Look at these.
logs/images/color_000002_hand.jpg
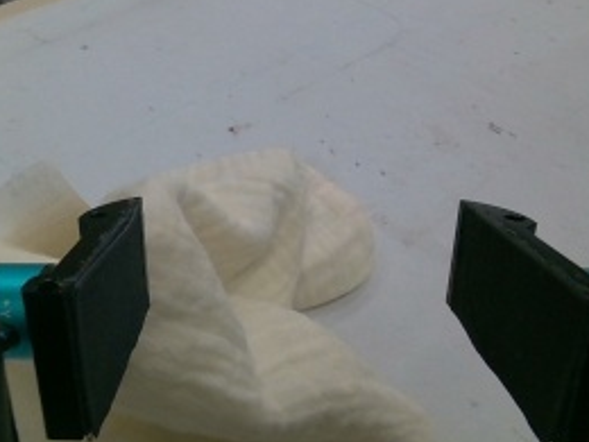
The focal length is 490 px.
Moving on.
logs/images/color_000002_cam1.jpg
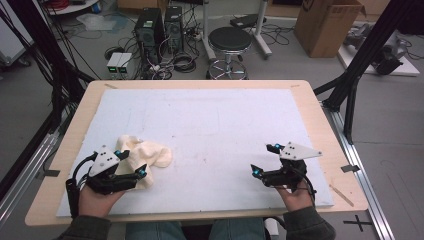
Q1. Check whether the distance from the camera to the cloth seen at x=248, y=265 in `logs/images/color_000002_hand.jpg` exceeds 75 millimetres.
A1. Yes.

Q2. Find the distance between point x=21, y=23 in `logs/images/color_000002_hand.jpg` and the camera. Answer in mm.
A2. 375 millimetres.

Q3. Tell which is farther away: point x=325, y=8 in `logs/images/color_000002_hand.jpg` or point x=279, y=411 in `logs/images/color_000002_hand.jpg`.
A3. Point x=325, y=8 in `logs/images/color_000002_hand.jpg`.

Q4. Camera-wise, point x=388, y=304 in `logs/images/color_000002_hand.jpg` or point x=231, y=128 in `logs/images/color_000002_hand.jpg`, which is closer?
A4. Point x=388, y=304 in `logs/images/color_000002_hand.jpg`.

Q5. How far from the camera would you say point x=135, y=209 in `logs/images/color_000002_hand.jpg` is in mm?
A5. 93 millimetres.

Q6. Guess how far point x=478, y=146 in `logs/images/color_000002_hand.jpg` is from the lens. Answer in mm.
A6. 274 millimetres.

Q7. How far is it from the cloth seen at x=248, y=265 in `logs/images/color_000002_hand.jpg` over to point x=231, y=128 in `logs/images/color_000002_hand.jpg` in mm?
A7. 131 millimetres.

